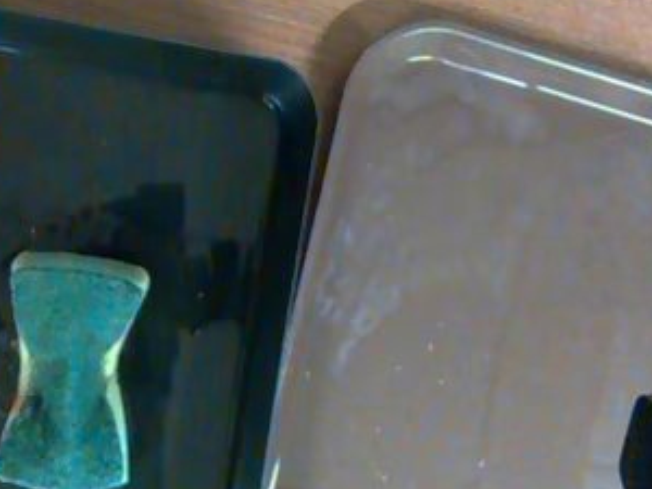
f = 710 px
I need to know: is the point at (x=38, y=103) over 20 centimeters from the camera?
Answer:
Yes.
What's the range from the camera to the point at (x=322, y=111), in centimetres? Digits only.
Answer:
33.0
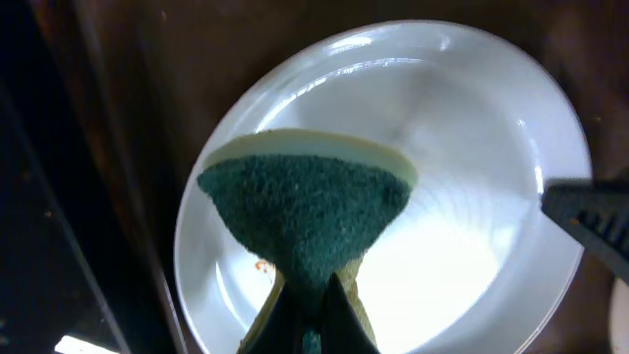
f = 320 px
I need to know: is the point at (x=592, y=256) over 10 centimeters from the camera?
Answer:
Yes.
What's the range from the camera to the point at (x=549, y=26), in centimetres? Digits only.
Answer:
15.1
